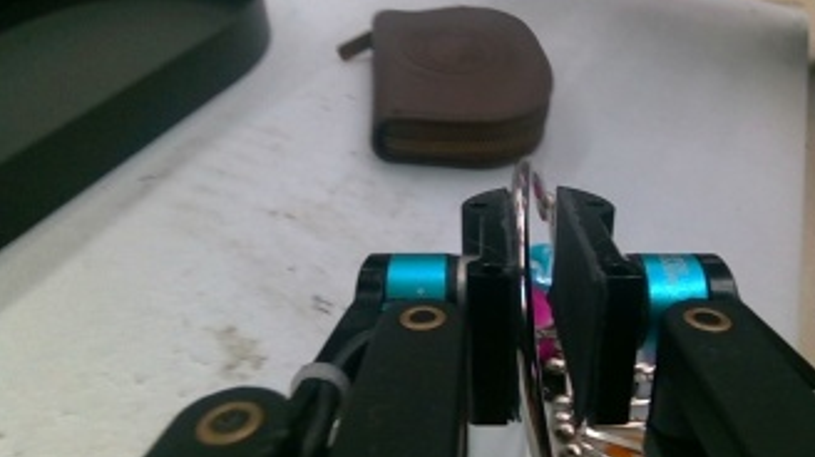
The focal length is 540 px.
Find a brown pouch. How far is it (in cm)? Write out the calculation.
Position in the image: (463, 80)
Opposite edges: (373, 86), (550, 86)
Size in the image = 550 - 373 = 177 px
Physical size ≈ 8.1 cm
Depth = focal length * physical size / size in the image = 540 * 8.1 / 177 = 24.7 cm
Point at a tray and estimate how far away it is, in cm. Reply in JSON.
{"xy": [113, 23], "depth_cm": 30.7}
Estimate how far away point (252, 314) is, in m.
0.187
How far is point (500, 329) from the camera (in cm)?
8.3
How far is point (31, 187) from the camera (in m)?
0.198
